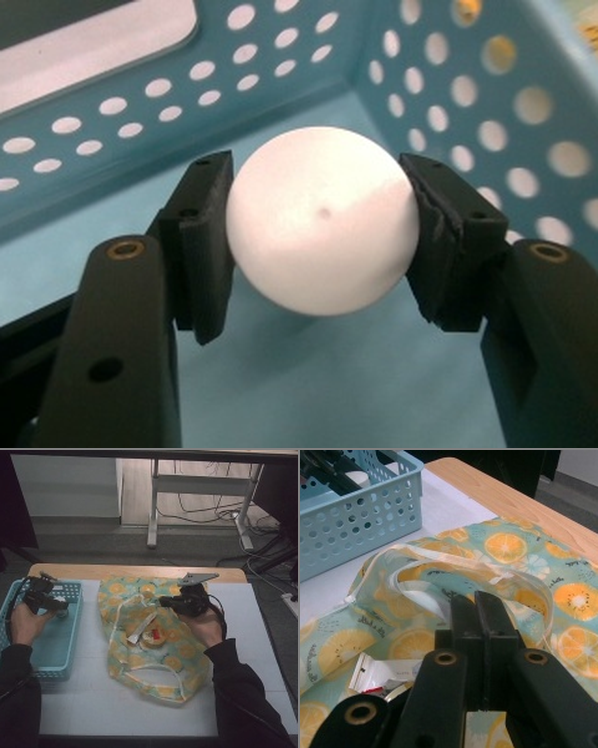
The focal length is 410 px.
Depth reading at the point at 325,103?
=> 16.8 cm
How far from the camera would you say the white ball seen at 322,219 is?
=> 7.5 cm
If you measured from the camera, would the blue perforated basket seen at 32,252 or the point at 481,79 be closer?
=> The point at 481,79
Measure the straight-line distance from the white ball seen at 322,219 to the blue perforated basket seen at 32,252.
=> 12.3 cm
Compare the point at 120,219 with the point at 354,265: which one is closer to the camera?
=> The point at 354,265
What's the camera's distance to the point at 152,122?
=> 13.8 cm
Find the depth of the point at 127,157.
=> 14.8 cm
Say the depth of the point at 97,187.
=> 15.1 cm
